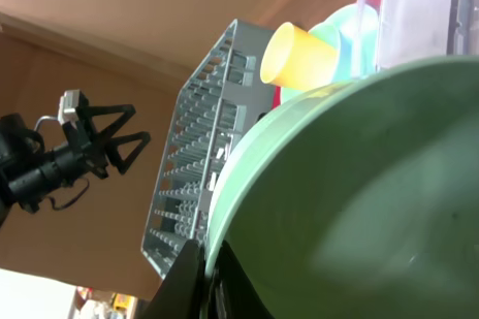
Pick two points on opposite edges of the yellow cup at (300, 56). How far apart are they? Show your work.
Actual size ≈ 6.4 cm
Edge pixels: (292, 88), (307, 33)
Size in the image = √((307 - 292)² + (88 - 33)²) = 57 px
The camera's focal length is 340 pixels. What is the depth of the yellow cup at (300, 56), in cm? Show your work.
Distance from the camera = focal length · actual size / size in the image = 340 · 6.4 / 57 = 38.2 cm
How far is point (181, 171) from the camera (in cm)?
75.7
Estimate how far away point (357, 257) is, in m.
0.144
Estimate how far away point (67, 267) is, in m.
0.991
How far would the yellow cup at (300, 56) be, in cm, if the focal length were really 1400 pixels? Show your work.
Distance from the camera = focal length · actual size / size in the image = 1400 · 6.4 / 57 = 157.2 cm
